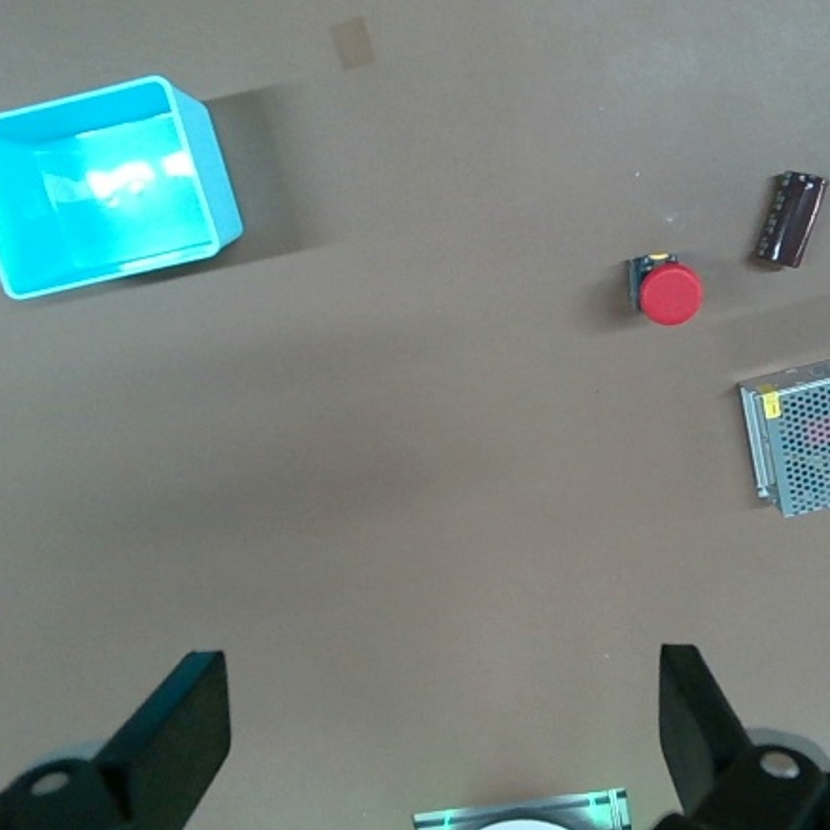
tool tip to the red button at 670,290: 0.34m.
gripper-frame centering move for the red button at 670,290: Right 0.12m, then up 0.10m.
